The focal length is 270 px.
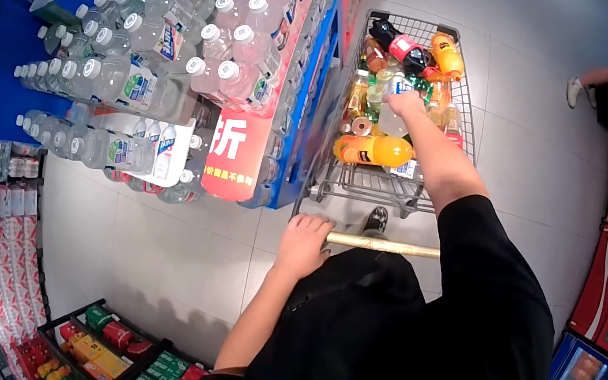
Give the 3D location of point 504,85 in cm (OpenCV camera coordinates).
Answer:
(132.4, -69.7, 133.9)

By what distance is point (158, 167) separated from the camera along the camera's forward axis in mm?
576

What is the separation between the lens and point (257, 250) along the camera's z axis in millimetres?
1618

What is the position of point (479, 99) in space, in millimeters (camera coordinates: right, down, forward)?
(1105, -578, 1387)

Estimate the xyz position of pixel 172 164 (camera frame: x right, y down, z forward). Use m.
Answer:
(-0.303, -0.056, 0.568)

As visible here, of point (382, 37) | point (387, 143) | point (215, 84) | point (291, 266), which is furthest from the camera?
point (382, 37)

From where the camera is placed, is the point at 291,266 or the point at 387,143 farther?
the point at 387,143

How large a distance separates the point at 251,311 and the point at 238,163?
0.31 metres

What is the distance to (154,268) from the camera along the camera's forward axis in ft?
5.53

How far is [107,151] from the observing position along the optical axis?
415 mm

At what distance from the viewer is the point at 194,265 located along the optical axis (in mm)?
1587

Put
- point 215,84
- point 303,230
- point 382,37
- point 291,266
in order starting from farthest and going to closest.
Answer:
point 382,37 → point 303,230 → point 291,266 → point 215,84

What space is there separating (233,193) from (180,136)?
0.18 meters

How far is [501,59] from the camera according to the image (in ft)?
4.31

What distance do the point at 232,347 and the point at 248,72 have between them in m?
0.49

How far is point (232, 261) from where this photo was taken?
1555 mm

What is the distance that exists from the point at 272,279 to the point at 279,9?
0.51 meters

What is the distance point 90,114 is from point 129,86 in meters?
0.46

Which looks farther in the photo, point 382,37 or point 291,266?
point 382,37

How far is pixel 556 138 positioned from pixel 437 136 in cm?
184.4

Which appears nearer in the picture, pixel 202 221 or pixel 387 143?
pixel 387 143

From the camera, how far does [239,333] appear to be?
443mm

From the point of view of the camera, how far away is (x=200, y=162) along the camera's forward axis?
2.019 feet
